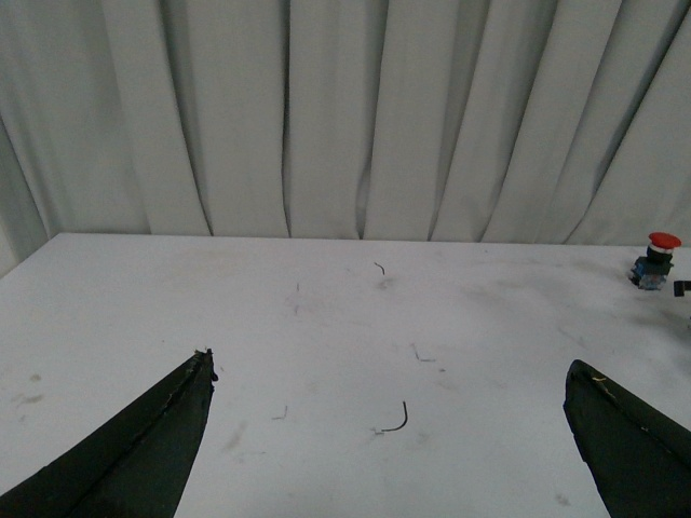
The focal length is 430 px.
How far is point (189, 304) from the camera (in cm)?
53.8
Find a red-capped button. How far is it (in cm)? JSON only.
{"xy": [663, 240], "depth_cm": 57.5}
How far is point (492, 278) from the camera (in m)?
0.615
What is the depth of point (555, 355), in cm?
48.3
